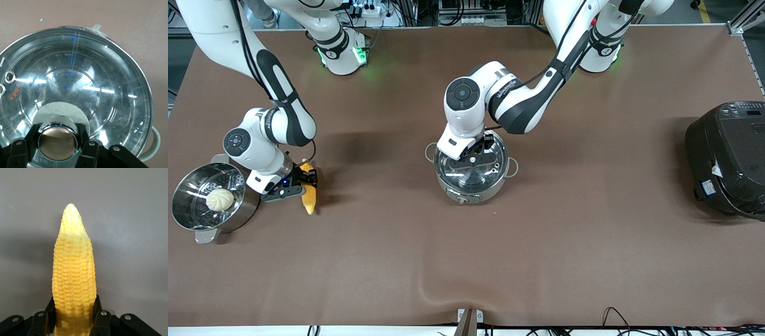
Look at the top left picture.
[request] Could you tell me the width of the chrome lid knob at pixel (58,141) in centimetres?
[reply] 3.7 cm
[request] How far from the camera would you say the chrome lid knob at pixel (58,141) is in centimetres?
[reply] 13.5 cm
